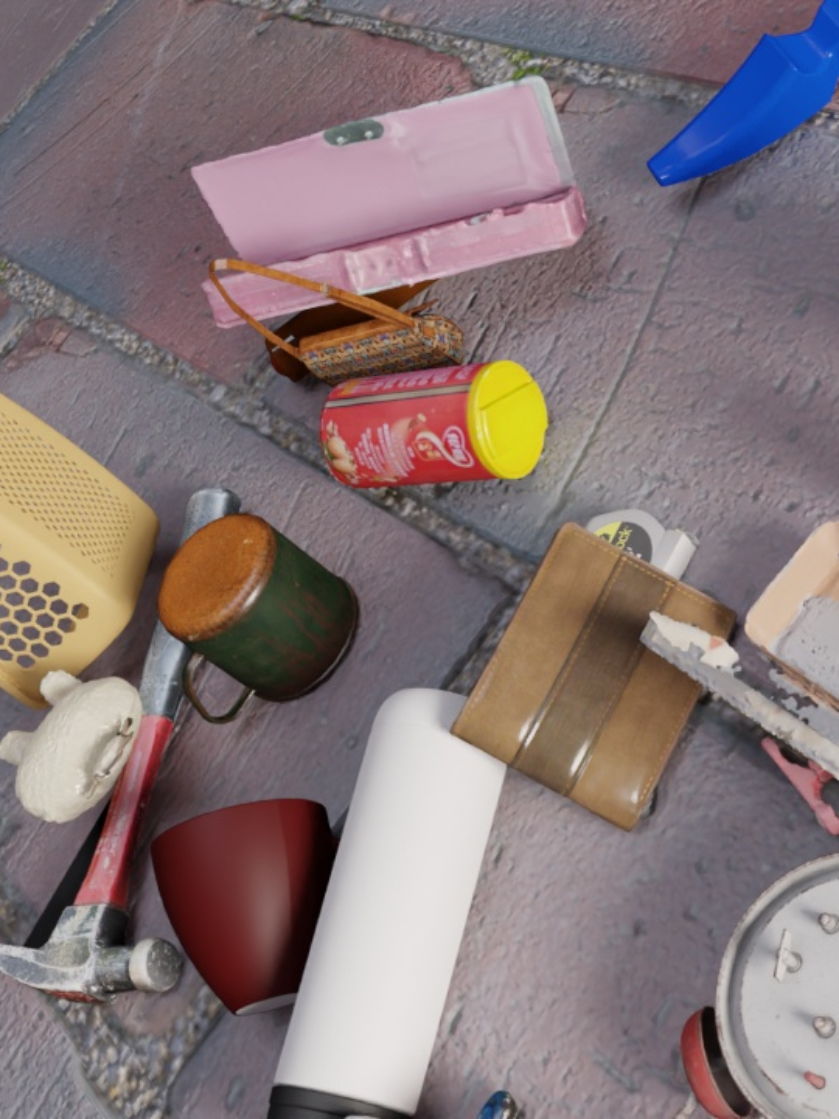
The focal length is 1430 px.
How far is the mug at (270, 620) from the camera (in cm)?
81.0
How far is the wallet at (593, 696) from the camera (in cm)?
67.8
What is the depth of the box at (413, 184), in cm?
87.6
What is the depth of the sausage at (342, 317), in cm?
95.6
